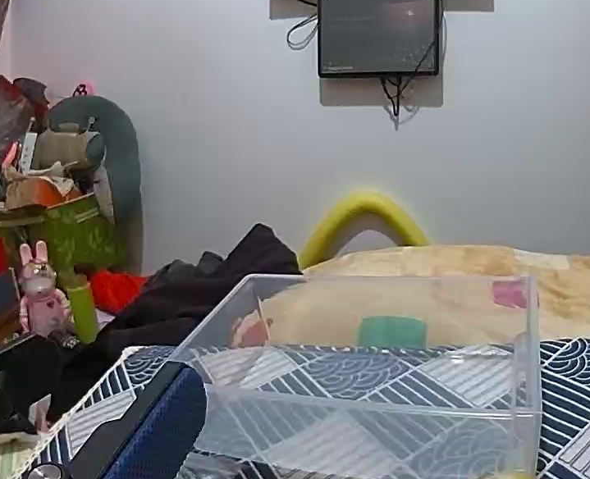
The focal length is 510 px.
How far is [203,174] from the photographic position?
1.892m

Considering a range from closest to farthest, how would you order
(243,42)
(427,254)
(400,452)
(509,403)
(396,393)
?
(400,452)
(509,403)
(396,393)
(427,254)
(243,42)

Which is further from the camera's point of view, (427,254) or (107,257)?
(107,257)

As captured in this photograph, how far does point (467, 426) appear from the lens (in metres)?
0.250

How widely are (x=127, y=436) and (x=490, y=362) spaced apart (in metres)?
0.358

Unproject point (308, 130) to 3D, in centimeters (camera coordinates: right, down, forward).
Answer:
(3.9, -37.6, 173.1)

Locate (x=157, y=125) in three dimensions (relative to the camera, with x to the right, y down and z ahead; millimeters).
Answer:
(-548, -428, 1892)

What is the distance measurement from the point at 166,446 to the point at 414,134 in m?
1.635

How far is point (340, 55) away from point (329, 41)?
61mm

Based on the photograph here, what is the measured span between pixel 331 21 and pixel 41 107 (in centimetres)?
125.7

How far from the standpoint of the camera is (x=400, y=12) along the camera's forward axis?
4.783 feet

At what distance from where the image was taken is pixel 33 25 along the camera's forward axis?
194.8cm

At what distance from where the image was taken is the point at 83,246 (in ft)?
5.659

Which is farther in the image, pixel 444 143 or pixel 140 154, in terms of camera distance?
pixel 140 154

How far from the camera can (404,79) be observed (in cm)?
158.3

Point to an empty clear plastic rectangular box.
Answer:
(370, 384)

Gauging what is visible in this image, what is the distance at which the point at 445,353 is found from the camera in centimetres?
41.0

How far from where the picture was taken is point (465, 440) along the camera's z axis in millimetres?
255
